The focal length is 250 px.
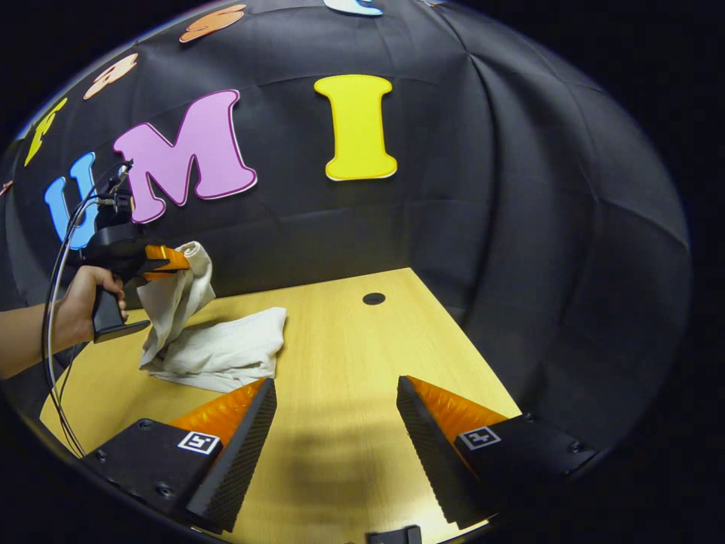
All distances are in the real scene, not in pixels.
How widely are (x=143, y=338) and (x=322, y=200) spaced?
689mm

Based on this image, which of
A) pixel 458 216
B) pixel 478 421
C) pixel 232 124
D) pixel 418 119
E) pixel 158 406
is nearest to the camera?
pixel 478 421

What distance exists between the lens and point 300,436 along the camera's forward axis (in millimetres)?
262

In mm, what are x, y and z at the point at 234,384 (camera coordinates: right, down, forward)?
(-227, 236, 352)

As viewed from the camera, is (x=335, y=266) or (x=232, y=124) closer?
(x=232, y=124)

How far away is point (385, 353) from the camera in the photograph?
412 millimetres

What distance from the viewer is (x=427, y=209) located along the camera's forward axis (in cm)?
60.4

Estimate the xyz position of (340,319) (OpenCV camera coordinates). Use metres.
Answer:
(-0.046, 0.119, 0.520)

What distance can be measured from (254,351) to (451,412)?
1.305 feet

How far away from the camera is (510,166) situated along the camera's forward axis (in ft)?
1.54

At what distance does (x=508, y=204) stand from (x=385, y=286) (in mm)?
413

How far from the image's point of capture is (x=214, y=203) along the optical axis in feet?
1.55

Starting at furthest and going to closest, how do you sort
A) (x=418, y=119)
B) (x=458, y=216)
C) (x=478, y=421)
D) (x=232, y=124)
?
(x=458, y=216) → (x=418, y=119) → (x=232, y=124) → (x=478, y=421)

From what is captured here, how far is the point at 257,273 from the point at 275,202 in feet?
0.77

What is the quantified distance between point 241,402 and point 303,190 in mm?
509

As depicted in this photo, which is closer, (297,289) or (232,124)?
(232,124)

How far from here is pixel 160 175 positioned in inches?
15.01

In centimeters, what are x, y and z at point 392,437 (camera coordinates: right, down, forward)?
(5.0, 25.2, 25.4)

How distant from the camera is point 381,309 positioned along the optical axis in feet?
1.77

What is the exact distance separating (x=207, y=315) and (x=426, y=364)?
58.2cm

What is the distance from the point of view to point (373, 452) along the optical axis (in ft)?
0.77

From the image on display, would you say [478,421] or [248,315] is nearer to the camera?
[478,421]

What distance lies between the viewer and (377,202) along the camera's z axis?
1.863ft
